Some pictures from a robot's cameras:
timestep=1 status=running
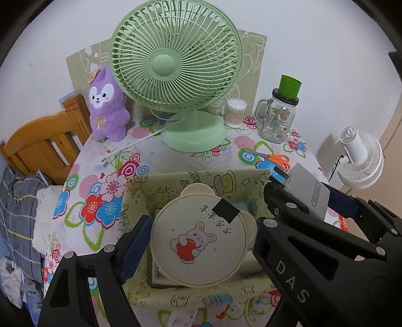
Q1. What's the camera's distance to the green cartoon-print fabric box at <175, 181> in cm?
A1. Looks like 19.9cm.

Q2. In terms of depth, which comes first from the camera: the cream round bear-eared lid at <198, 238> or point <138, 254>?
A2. Point <138, 254> is nearer the lens.

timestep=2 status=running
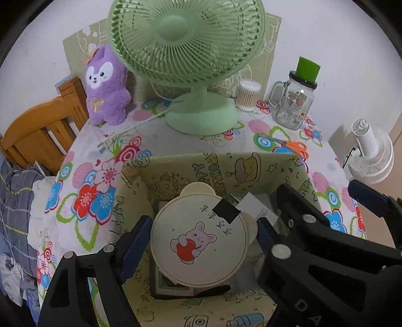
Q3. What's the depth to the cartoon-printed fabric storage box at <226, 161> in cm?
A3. 15.4cm from the camera.

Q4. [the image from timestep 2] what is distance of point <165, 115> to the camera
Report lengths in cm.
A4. That's 34.3cm.

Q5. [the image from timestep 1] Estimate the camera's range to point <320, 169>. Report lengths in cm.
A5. It's roughly 34.4cm from the lens.

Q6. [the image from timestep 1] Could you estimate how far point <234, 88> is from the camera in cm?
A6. Roughly 40.8cm.

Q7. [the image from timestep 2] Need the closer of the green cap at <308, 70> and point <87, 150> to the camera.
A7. The nearer one is the green cap at <308, 70>.

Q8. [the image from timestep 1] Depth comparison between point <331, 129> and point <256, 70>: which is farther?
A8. It's point <331, 129>.

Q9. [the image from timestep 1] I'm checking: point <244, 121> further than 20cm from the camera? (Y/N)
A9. Y.

